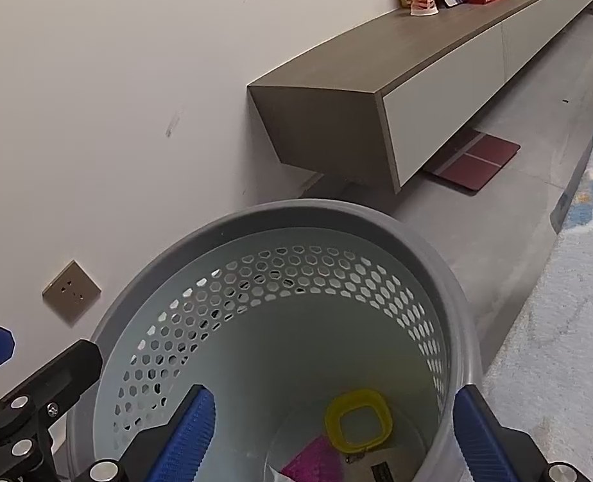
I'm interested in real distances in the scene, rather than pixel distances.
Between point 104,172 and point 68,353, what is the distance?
57.7cm

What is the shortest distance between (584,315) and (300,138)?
66.2cm

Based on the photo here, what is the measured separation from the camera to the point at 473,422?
89mm

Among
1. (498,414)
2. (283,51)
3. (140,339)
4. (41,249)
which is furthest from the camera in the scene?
(283,51)

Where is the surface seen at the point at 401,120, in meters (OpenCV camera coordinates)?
(0.169, -0.206, 0.624)

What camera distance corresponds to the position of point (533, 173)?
879mm

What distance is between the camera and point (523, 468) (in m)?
0.065

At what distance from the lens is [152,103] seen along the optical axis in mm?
645

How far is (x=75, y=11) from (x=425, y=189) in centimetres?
86.1

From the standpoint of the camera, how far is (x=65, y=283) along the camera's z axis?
0.613 meters

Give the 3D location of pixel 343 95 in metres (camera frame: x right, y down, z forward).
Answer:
(0.071, -0.237, 0.608)

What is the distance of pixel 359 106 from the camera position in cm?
60.2

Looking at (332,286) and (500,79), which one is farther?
(500,79)

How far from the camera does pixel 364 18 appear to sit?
90.0 cm

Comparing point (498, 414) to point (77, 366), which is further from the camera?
point (498, 414)

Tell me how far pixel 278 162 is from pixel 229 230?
1.985ft

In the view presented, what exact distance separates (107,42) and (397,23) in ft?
2.151

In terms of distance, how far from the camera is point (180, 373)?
0.322m

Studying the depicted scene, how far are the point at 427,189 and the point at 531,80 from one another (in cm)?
82.3

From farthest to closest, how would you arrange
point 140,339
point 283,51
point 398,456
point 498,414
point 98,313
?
point 283,51, point 98,313, point 398,456, point 140,339, point 498,414

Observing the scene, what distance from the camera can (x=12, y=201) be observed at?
20.57 inches

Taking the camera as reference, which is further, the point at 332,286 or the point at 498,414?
the point at 332,286

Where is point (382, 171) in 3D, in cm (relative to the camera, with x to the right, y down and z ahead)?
(14.6, -12.3, 67.1)
